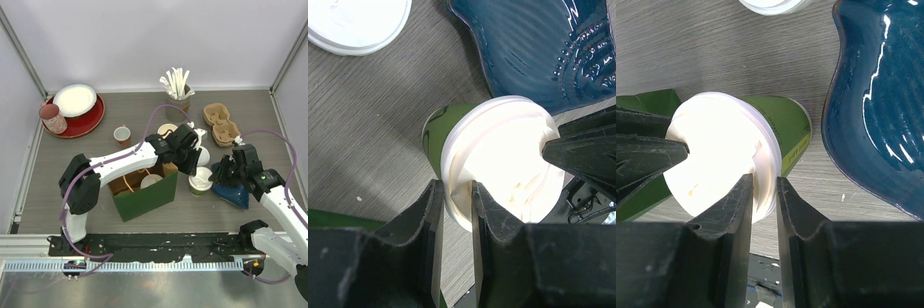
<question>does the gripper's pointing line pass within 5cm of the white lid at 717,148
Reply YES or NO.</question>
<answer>YES</answer>
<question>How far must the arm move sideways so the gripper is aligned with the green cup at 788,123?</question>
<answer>right 1.6cm</answer>
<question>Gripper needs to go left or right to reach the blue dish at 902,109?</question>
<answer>right</answer>
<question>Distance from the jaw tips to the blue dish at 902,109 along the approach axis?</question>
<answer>approx. 6.6cm</answer>
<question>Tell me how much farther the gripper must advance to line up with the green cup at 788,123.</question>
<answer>approx. 4.8cm</answer>
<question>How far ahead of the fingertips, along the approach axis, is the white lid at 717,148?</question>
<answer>approx. 1.5cm</answer>
